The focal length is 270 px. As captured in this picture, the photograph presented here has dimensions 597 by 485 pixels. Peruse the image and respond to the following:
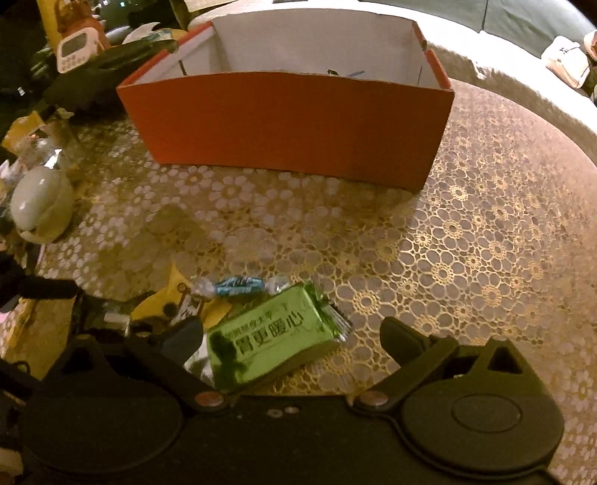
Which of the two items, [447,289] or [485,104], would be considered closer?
[447,289]

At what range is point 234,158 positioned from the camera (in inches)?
9.92

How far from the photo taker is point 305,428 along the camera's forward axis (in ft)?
0.159

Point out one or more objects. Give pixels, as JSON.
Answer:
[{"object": "gold floral lace cloth", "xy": [466, 238]}, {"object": "cushioned sofa", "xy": [522, 25]}, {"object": "small timer clock", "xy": [72, 50]}]

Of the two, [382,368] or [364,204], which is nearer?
[382,368]

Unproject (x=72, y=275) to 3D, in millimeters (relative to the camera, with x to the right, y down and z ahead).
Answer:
(-232, 23, 227)

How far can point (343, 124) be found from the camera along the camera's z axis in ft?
0.607

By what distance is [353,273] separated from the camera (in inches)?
8.04

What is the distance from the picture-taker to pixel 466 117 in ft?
0.954

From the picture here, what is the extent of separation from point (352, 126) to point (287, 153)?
66mm

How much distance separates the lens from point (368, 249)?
0.213 m

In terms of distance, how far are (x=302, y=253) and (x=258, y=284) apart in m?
0.047

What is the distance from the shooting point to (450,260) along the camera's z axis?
20.1 centimetres

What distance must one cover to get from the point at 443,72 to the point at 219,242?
228mm

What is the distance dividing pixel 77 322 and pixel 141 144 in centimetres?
25.4

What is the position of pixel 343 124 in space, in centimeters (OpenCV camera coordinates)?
(3.7, -9.4, 18.5)

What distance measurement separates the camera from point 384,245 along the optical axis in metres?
0.213

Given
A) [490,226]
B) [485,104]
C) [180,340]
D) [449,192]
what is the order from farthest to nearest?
[485,104] > [449,192] > [490,226] > [180,340]
